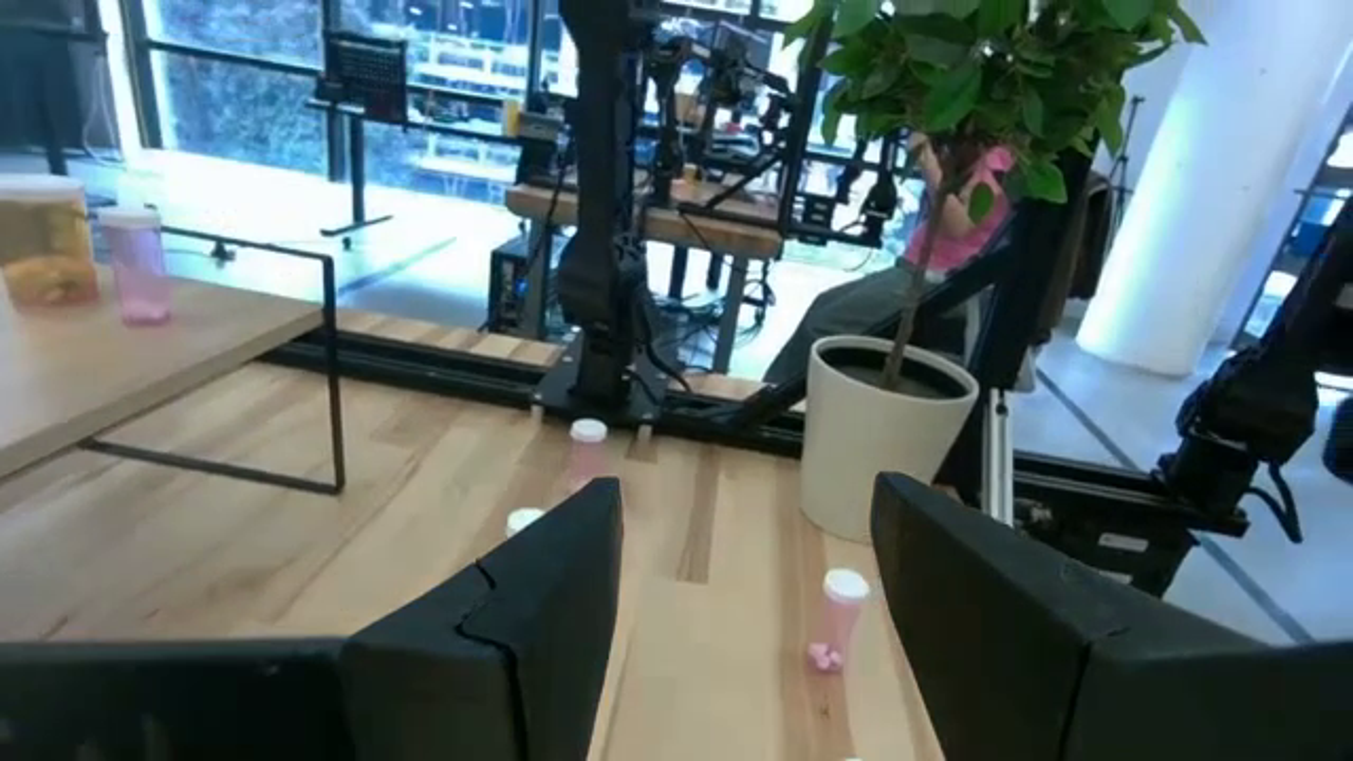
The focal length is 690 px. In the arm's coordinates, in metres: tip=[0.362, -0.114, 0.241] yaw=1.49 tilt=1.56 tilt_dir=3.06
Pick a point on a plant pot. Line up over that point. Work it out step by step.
Plant pot: at (876, 430)
Where the gripper would land: below the image
Gap right in the image ≈ 0.158 m
Gap up in the image ≈ 0.374 m
Image right, in the arm's axes = (cos(yaw), sin(yaw)) = (cos(1.49), sin(1.49)) = (0.081, 0.997)
Image up, in the arm's axes = (-sin(yaw), cos(yaw)) = (-0.997, 0.081)
Move = gap right × image right + gap up × image up = 0.158 × (0.081, 0.997) + 0.374 × (-0.997, 0.081) = (-0.360, 0.188) m
New position = tip + move = (0.362, -0.114) + (-0.360, 0.188) = (0.002, 0.074) m
Distance to move = √((-0.360)² + 0.188²) = 0.406 m
Lined up before moving (within 0.02 m)? 0.406 ≥ 0.02, so no
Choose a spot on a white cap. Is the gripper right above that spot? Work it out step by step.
White cap: at (588, 430)
Where the gripper would land: below the image
Gap right in the image ≈ -0.054 m
Gap up in the image ≈ 0.397 m
Image right, in the arm's axes = (cos(yaw), sin(yaw)) = (cos(1.49), sin(1.49)) = (0.081, 0.997)
Image up, in the arm's axes = (-sin(yaw), cos(yaw)) = (-0.997, 0.081)
Move = gap right × image right + gap up × image up = -0.054 × (0.081, 0.997) + 0.397 × (-0.997, 0.081) = (-0.400, -0.022) m
New position = tip + move = (0.362, -0.114) + (-0.400, -0.022) = (-0.038, -0.136) m
Distance to move = √((-0.400)² + (-0.022)²) = 0.401 m
Lined up (within 0.02 m)? 0.401 ≥ 0.02, so no
